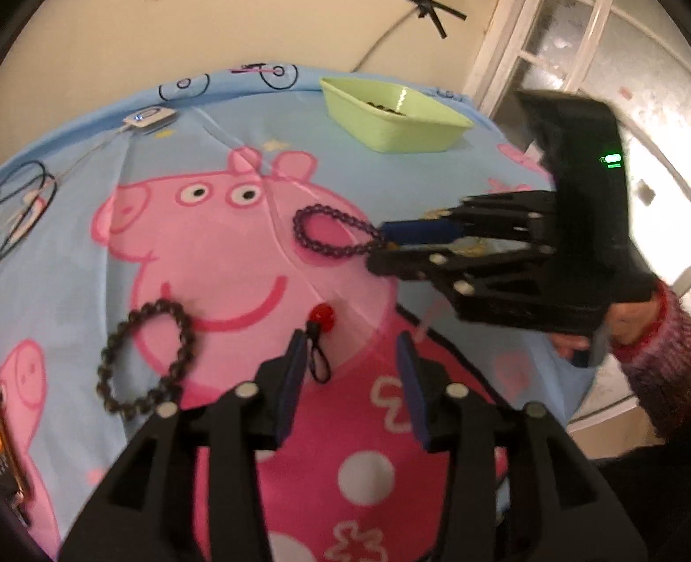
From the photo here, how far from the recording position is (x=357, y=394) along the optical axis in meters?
0.131

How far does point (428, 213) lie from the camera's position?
228 mm

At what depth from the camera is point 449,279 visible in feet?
0.412

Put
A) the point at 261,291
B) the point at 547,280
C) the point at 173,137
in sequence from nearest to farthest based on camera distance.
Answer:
1. the point at 547,280
2. the point at 261,291
3. the point at 173,137

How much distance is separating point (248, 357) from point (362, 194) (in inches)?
6.36

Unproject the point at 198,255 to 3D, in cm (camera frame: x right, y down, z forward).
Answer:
(-9.4, -1.6, 15.7)

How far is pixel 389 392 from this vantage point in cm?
13.4

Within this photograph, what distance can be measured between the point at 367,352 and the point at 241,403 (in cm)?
8.5

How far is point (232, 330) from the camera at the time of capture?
13.6 centimetres

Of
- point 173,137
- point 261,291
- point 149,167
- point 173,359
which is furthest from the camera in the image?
point 173,137

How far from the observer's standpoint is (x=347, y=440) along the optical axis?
116 millimetres

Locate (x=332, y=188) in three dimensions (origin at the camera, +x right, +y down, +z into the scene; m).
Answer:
(-0.011, -0.079, 0.223)

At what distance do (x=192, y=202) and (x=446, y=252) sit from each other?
185 mm

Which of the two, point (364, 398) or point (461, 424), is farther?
point (364, 398)

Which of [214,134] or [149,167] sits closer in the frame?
[149,167]

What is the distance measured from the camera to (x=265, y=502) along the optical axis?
0.297 feet

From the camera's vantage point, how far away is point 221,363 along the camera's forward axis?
4.91 inches

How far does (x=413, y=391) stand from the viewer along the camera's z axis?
3.46 inches

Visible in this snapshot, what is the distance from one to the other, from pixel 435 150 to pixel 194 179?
285 millimetres

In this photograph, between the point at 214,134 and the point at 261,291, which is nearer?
the point at 261,291

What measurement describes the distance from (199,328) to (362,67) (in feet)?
1.811

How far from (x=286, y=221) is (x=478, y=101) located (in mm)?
745

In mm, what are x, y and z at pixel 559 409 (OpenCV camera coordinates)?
(163, 100, 144)
